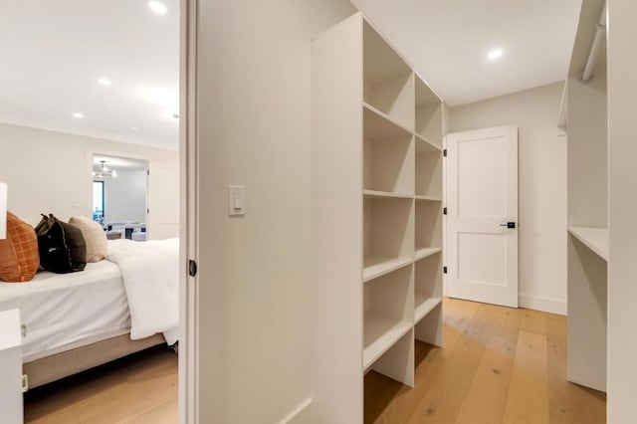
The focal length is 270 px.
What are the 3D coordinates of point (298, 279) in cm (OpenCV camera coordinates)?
(-10, 34, 137)

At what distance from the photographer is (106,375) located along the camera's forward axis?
1.92 m

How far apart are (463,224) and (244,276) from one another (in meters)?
3.04

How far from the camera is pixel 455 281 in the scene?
3.42 metres

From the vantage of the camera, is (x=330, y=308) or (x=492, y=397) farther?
(x=492, y=397)

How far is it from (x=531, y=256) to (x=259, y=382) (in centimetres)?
323

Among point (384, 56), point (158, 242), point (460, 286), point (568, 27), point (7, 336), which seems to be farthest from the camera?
point (460, 286)

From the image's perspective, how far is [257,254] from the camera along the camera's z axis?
1.19 meters

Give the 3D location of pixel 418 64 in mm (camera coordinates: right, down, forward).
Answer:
(938, -1387, 2566)

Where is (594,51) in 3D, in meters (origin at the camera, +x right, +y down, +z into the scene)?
(1.44, -0.84, 1.43)

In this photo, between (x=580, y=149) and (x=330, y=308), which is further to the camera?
(x=580, y=149)

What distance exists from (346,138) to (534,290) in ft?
10.2

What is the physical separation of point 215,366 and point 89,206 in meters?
5.33

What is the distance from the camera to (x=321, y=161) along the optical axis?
1.38m

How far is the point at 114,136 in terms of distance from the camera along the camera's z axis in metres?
5.09

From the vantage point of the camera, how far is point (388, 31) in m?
2.08

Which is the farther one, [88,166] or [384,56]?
[88,166]

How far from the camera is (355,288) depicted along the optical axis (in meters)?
1.24

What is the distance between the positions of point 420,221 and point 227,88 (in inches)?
73.9

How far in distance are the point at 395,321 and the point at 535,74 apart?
9.37 ft

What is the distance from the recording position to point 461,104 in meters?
3.47

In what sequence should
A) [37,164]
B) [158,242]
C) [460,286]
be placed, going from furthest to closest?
[37,164] → [460,286] → [158,242]

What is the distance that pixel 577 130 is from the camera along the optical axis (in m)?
1.76
